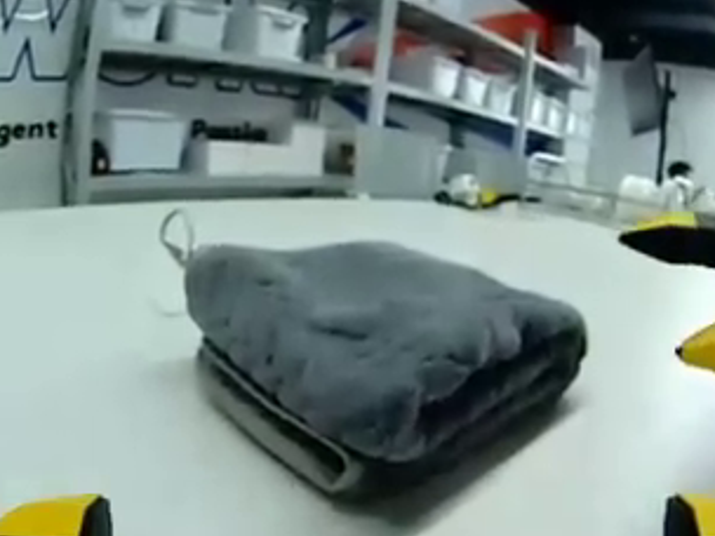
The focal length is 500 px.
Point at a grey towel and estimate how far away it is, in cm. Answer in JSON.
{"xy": [391, 346], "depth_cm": 19.1}
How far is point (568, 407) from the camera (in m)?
0.275
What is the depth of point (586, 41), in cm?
495.3
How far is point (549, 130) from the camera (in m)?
4.120
